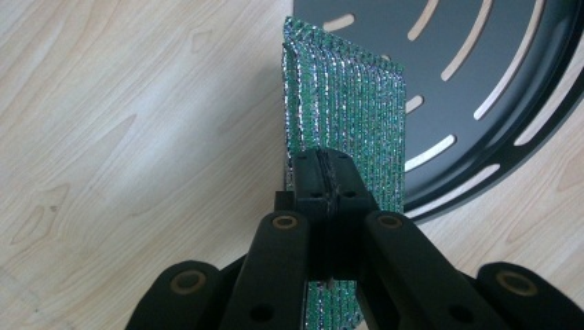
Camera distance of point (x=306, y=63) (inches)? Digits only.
5.1
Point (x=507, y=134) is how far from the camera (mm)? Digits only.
231
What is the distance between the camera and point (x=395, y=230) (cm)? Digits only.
7.1
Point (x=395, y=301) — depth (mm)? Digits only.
58
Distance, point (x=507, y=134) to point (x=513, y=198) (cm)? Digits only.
5.3
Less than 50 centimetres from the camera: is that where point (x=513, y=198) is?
Yes.
